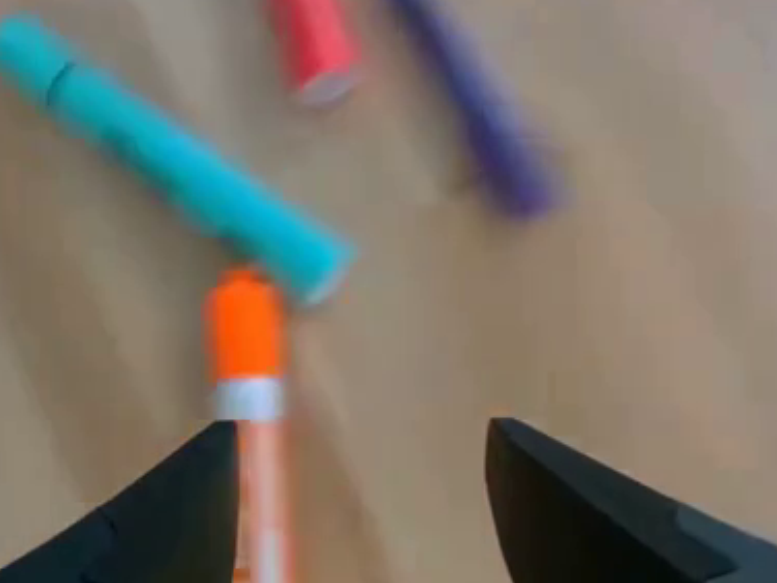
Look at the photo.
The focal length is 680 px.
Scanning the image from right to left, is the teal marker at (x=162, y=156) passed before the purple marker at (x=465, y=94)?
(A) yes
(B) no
(B) no
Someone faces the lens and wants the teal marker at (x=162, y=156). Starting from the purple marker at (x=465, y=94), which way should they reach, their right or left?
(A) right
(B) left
(A) right
